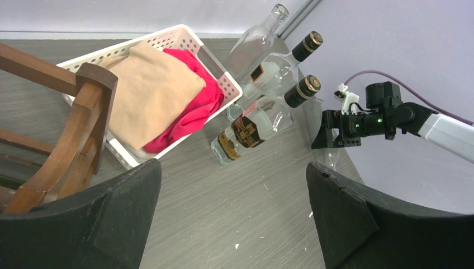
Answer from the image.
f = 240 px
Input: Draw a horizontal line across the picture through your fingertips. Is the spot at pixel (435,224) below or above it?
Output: below
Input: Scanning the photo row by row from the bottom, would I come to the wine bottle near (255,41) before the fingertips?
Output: no
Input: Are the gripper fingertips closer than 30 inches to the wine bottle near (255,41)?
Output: yes
